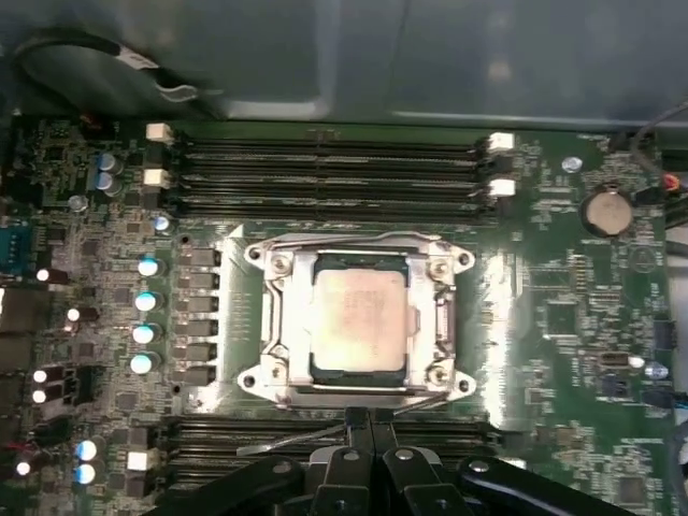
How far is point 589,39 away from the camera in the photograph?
0.137 meters

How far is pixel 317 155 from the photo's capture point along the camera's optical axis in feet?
0.642

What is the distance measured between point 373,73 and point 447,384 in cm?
13.0

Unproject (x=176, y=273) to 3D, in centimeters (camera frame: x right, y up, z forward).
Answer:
(-7.3, -0.5, 19.0)

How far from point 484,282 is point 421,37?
0.106 m

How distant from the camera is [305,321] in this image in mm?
183

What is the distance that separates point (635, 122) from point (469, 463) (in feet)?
0.581

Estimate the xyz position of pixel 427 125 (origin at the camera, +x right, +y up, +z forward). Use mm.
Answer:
(40, 65, 200)

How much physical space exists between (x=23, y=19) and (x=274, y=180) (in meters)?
0.101

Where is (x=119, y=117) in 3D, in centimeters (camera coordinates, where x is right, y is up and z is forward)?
(-10.4, 6.8, 19.8)

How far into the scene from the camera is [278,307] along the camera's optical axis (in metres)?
0.185

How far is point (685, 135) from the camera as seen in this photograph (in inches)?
8.03

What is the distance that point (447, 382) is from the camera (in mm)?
183

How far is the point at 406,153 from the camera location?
0.195 m

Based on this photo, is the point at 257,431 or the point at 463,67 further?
the point at 257,431

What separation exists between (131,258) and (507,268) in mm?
170

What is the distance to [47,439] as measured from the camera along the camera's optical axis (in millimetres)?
172

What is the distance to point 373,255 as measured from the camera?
0.620 ft

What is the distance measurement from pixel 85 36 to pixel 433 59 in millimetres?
120

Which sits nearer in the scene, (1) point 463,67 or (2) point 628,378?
(1) point 463,67
